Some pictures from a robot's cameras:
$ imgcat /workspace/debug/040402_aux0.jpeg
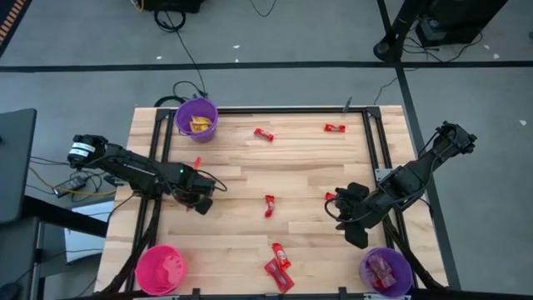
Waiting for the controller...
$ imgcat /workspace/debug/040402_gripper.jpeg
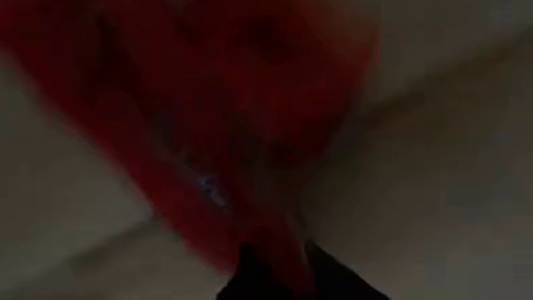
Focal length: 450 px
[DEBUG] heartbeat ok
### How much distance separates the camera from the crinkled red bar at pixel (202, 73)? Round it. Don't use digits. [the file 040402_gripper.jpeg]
nine centimetres

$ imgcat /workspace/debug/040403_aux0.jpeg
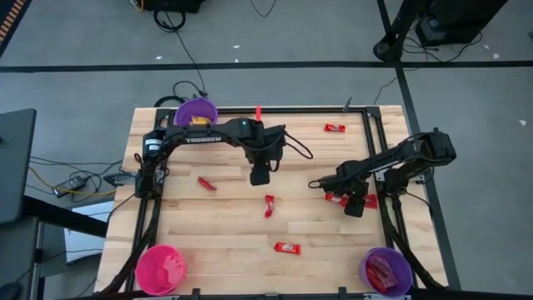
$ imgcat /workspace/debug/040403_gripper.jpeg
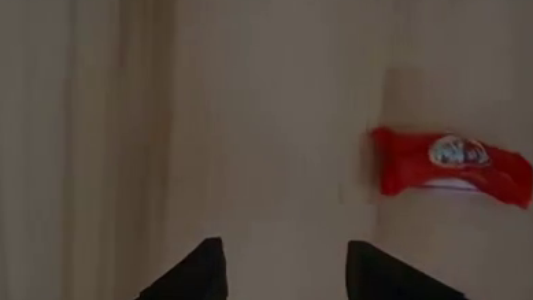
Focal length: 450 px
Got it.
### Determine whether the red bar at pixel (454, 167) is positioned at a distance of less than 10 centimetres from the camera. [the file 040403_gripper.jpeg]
no

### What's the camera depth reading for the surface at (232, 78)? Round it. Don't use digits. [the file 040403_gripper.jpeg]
twenty-three centimetres

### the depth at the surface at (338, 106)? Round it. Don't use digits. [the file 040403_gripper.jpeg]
twenty-four centimetres

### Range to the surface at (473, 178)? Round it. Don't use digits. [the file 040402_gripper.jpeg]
ten centimetres

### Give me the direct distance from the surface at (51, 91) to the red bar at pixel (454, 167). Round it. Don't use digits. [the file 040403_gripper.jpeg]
twenty-one centimetres

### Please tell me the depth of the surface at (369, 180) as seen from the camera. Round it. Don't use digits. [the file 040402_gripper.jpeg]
ten centimetres

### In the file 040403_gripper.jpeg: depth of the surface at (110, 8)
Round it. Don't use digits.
twenty-two centimetres

